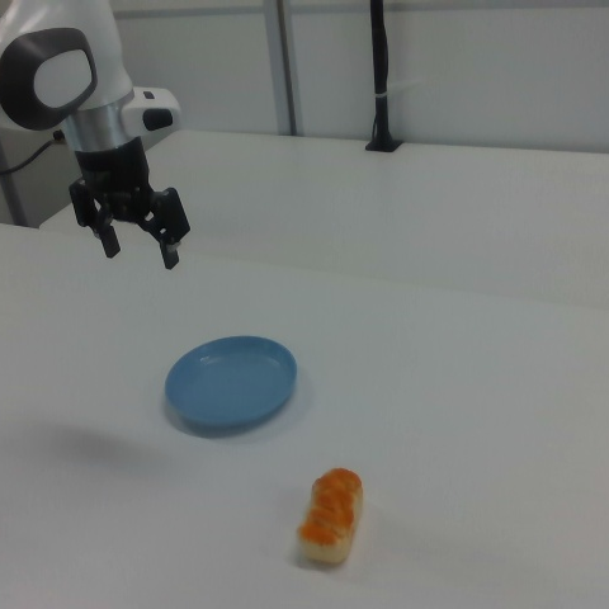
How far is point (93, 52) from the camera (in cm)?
77.4
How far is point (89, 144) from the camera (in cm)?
82.7
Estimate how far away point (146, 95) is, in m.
0.850
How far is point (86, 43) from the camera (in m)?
0.764
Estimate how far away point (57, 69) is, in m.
0.723
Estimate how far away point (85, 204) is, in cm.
94.5
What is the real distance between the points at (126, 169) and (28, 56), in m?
0.183
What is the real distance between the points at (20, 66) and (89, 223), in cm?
28.5
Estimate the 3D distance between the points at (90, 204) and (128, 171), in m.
0.114
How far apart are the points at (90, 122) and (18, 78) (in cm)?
11.8
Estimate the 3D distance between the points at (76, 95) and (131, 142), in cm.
12.4
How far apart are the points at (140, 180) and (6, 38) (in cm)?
22.0
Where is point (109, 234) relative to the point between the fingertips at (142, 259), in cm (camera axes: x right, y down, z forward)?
-4.2, -3.2, 0.3
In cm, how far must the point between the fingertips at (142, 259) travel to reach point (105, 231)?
5.7
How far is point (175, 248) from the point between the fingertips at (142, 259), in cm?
6.2
